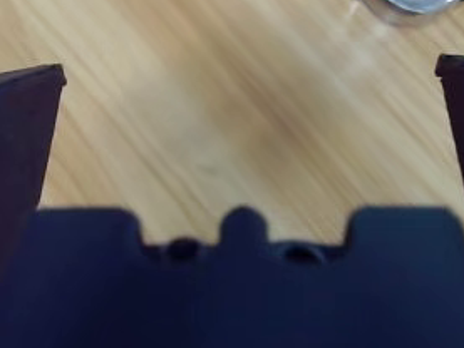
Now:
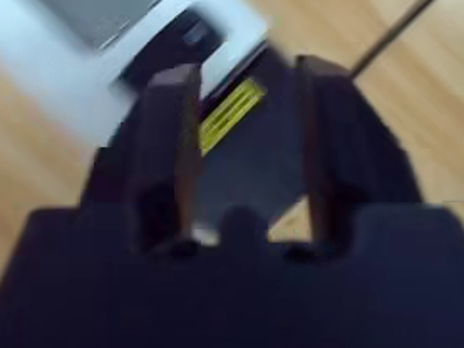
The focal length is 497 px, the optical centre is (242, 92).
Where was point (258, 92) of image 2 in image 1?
out of view
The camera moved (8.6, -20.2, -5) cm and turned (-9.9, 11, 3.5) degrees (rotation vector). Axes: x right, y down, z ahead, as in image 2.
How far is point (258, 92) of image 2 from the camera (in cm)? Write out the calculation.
Match in image 1: out of view, so can't triangulate
Depth by eye ≈ 25.8 cm
